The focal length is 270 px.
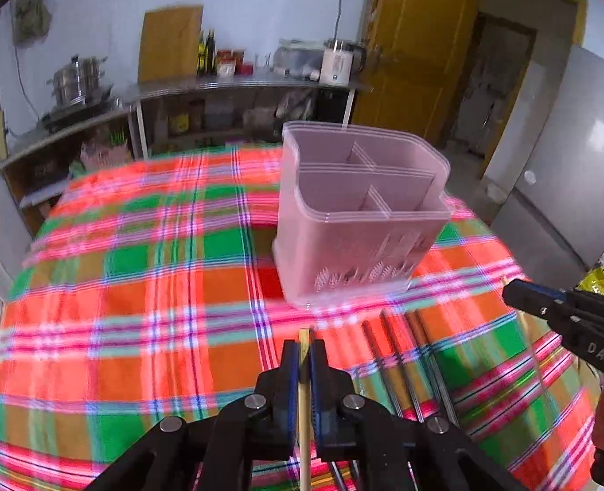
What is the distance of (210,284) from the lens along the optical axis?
25.7 cm

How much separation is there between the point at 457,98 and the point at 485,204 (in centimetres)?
154.7

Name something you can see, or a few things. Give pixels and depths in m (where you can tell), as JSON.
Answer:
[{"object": "table", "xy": [132, 278], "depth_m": 0.248}, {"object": "translucent pink utensil holder", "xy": [360, 216], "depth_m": 0.193}, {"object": "pale wooden chopstick", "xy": [305, 455]}]

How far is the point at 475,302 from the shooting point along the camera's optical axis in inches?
11.22

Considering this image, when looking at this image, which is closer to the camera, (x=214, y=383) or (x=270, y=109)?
(x=214, y=383)

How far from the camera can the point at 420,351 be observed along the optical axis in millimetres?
234

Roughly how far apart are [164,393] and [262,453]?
0.536ft

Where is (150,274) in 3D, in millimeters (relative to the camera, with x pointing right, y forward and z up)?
(-159, 254, -27)

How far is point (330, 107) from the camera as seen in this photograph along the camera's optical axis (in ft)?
4.867

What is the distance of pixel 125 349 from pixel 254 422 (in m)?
0.196

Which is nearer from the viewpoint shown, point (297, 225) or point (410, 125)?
point (297, 225)

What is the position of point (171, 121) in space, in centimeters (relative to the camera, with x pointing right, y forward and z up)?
(-69.5, 123.8, 68.4)

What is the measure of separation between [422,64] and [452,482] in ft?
6.248

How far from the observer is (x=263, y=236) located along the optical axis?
0.312 m

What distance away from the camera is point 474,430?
17.3 cm

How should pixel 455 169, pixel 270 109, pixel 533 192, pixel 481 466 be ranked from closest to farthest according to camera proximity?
pixel 481 466
pixel 533 192
pixel 270 109
pixel 455 169

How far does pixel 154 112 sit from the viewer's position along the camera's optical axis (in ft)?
3.765

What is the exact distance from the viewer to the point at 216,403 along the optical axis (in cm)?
17.9
